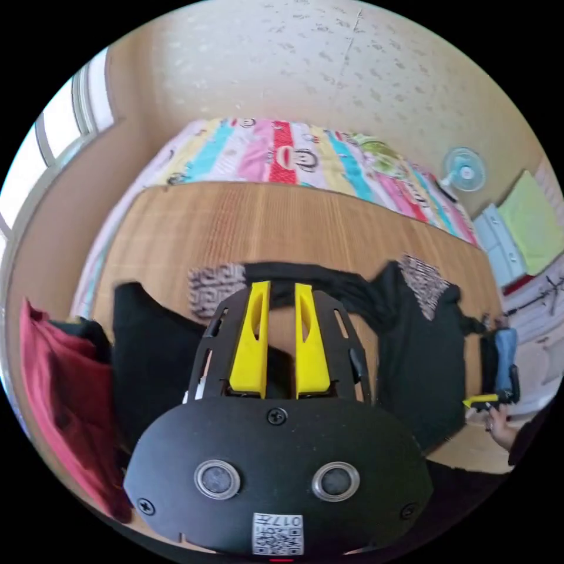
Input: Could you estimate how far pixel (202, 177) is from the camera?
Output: 19.6 in
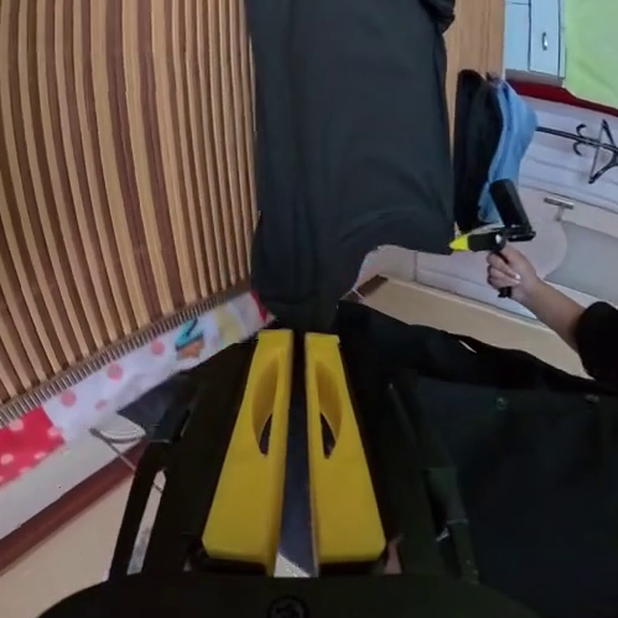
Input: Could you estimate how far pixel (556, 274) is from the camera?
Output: 88.4 in
